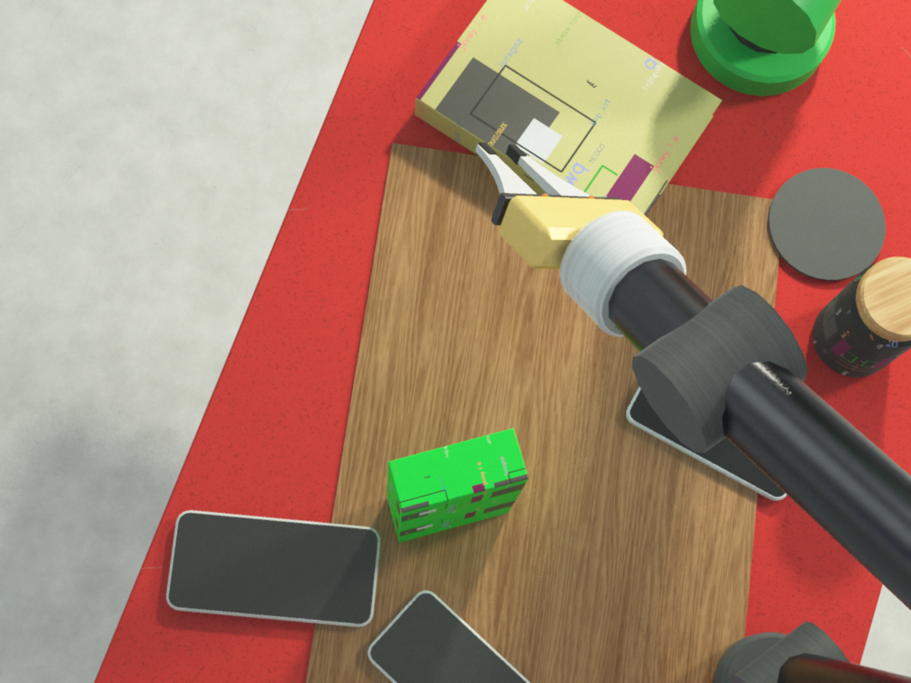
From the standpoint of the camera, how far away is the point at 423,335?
1240 millimetres

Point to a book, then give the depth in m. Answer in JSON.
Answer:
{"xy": [567, 100], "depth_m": 1.258}

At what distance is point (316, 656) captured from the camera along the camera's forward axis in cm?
117.5

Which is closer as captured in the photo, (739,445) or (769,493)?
(739,445)

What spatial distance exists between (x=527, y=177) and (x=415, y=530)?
0.309 meters

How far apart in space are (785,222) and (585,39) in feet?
0.738

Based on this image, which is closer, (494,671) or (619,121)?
(494,671)

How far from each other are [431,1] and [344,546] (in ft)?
1.549

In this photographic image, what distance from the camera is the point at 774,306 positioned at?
126.0cm

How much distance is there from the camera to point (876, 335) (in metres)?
1.143

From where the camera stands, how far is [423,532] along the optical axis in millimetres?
1176

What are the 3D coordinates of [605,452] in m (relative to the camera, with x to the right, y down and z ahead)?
(0.120, 0.089, 1.224)

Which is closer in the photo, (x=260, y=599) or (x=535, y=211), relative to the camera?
(x=535, y=211)

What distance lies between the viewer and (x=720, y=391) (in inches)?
30.02

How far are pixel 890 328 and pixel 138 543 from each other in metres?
1.192

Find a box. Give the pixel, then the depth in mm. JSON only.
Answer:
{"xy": [455, 484], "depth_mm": 1039}

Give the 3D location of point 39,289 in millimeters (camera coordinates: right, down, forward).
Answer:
(-570, -71, 2100)

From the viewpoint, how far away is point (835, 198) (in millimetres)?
1281

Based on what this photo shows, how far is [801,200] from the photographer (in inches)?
50.37
